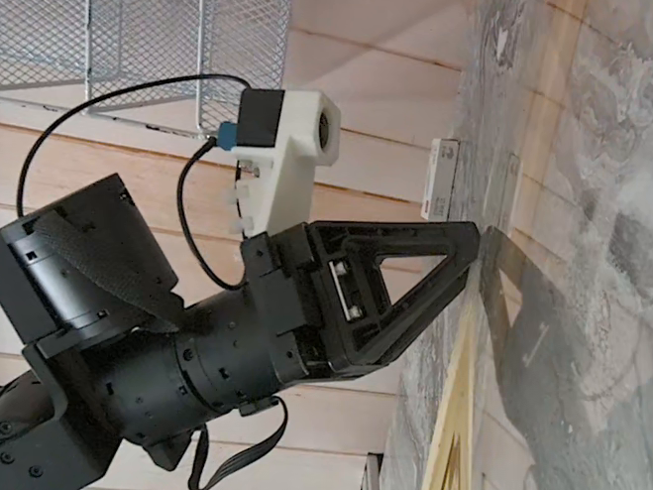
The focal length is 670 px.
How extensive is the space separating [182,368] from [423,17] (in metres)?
0.360

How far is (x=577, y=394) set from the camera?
0.229 metres

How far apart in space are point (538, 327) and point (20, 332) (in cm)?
24.0

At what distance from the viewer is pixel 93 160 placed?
0.623m

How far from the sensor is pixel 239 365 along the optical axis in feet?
1.064

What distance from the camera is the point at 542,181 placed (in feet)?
0.978

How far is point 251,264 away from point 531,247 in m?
0.129

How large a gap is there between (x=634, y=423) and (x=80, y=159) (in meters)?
0.537

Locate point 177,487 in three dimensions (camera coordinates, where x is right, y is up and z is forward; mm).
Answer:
(-153, -246, 743)

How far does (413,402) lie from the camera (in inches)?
20.84

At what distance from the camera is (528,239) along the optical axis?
0.306 meters

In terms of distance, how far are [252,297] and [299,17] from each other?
0.318 metres

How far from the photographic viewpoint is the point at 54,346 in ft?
1.111

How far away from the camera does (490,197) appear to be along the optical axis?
0.379 meters

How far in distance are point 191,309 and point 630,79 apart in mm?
226

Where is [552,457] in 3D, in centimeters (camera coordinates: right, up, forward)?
(8.8, -7.8, 24.4)

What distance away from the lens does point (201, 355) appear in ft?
1.086

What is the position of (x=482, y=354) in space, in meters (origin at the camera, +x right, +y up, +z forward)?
(0.087, -0.057, 0.357)
